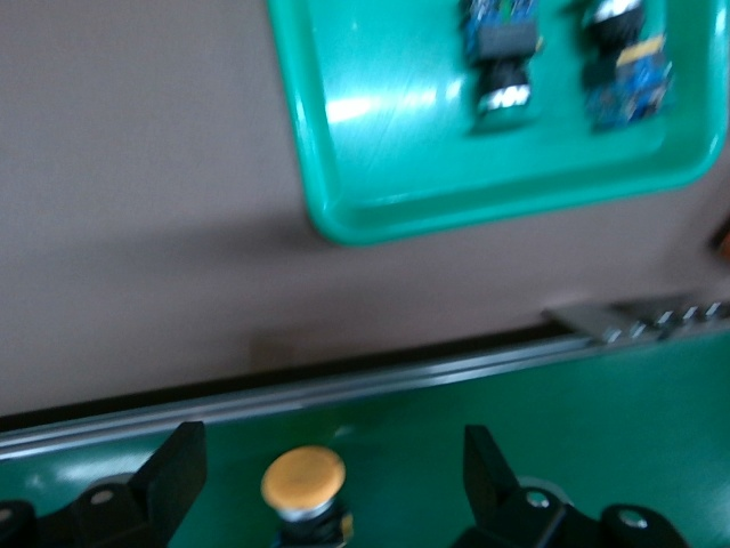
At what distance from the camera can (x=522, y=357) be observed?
0.243 metres

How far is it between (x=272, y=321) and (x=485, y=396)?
14.2 cm

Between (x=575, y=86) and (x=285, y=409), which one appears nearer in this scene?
(x=285, y=409)

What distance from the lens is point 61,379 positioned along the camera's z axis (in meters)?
0.289

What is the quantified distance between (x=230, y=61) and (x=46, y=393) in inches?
9.67

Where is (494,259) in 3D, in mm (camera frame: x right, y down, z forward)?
(84, -11, 293)

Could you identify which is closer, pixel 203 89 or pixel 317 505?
pixel 317 505

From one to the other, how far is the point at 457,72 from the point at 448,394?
0.188m

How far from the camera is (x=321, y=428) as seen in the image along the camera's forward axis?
0.769 ft

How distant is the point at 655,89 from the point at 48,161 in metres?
0.351

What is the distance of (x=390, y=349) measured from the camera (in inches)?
11.87

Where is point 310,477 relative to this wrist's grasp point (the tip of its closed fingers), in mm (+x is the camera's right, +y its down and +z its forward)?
(-19, 46, 66)

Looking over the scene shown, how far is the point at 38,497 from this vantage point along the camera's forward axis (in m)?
0.234

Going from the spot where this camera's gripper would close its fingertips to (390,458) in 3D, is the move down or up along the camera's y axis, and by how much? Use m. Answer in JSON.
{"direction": "down", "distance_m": 0.040}

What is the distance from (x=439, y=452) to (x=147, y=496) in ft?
0.548

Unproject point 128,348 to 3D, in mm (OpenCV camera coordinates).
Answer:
(-157, 48, 288)

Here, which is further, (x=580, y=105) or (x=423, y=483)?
(x=580, y=105)

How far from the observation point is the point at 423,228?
26.5 centimetres

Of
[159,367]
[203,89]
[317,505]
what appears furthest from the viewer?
[159,367]

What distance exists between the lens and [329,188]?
0.848 feet

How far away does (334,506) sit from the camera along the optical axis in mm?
243

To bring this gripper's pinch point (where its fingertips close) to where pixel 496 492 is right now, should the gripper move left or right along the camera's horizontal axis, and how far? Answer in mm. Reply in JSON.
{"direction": "right", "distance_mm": 44}

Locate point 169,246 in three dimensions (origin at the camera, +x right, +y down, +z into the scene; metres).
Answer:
(-0.124, -0.019, 0.275)

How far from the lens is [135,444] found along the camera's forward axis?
0.759 feet

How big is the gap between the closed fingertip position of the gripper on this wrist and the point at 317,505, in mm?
89

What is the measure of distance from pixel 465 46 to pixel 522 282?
15.3 centimetres

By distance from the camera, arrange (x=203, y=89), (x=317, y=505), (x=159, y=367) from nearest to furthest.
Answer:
(x=317, y=505), (x=203, y=89), (x=159, y=367)
